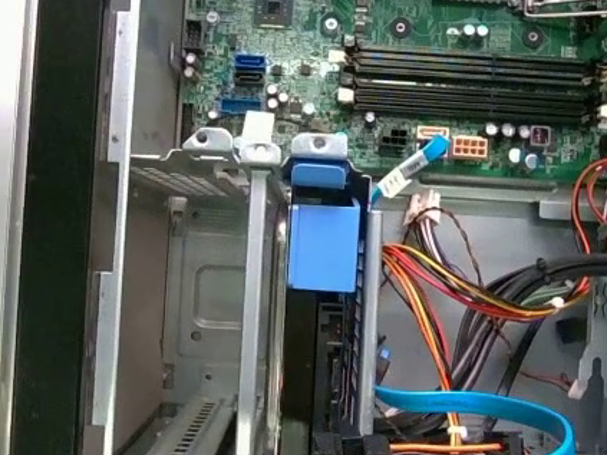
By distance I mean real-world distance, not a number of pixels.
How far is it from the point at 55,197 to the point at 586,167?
267mm

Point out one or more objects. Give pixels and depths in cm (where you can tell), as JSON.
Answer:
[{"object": "flat blue cable", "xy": [487, 409]}, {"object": "cage", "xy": [214, 316], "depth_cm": 32.5}, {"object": "disk", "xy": [323, 316], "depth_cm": 17.7}]

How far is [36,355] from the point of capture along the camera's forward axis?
0.157 metres

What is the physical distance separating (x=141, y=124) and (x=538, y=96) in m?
0.210

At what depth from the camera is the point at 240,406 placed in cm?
17.5

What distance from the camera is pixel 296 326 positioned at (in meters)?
0.177

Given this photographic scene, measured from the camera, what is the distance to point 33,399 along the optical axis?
157 millimetres

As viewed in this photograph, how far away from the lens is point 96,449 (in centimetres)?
16.4

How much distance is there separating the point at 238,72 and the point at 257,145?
14.8 cm

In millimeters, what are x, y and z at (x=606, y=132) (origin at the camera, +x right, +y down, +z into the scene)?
(169, -53, 313)

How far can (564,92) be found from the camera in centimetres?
31.1

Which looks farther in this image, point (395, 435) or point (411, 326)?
point (411, 326)

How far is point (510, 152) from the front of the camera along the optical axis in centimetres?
30.4

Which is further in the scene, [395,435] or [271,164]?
[395,435]

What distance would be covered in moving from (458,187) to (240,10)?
157 millimetres

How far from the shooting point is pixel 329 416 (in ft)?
0.579

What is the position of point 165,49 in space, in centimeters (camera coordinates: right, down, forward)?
(-7.0, -9.0, 29.0)

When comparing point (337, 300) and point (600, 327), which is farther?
point (600, 327)
